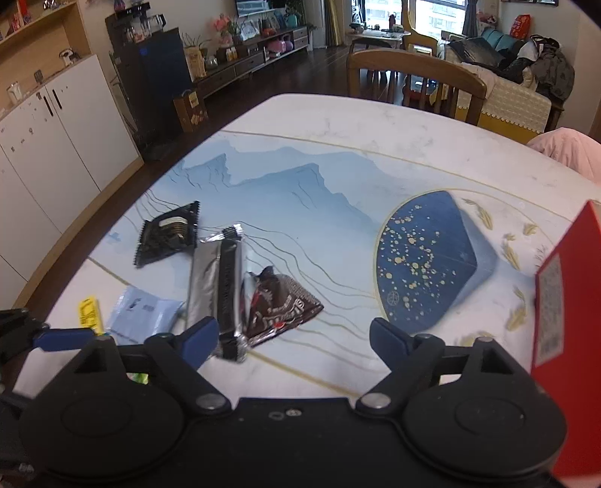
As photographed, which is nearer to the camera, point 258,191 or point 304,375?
point 304,375

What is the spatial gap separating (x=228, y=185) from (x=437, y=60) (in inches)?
30.41

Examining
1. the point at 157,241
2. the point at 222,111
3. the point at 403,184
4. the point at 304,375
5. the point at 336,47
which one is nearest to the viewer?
the point at 304,375

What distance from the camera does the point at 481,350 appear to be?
0.233ft

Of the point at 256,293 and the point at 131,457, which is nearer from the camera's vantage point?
the point at 131,457

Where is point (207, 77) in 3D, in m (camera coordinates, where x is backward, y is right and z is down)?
(-2.004, -0.769, -1.568)

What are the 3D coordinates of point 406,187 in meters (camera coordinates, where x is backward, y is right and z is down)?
(-0.304, 0.131, -0.081)

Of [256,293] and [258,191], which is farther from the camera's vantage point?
[258,191]

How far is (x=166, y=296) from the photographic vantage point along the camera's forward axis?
0.244 meters

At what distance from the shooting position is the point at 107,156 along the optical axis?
59.54 inches

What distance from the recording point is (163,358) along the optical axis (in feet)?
0.245

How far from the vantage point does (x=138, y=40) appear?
133.4 centimetres

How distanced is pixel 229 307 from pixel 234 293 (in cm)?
1.3

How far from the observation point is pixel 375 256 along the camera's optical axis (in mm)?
250

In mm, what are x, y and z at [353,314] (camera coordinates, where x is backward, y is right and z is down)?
(-218, 47, 46)

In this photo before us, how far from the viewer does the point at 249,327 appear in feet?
0.681

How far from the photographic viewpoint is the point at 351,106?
0.443 meters

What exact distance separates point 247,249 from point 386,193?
0.164 metres

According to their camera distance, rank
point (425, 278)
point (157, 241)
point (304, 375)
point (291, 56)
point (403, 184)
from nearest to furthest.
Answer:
point (304, 375), point (425, 278), point (157, 241), point (403, 184), point (291, 56)

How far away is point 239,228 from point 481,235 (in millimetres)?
254

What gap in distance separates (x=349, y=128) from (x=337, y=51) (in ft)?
14.126

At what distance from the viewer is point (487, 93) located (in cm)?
117.5

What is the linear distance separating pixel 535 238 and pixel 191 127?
2.307 m
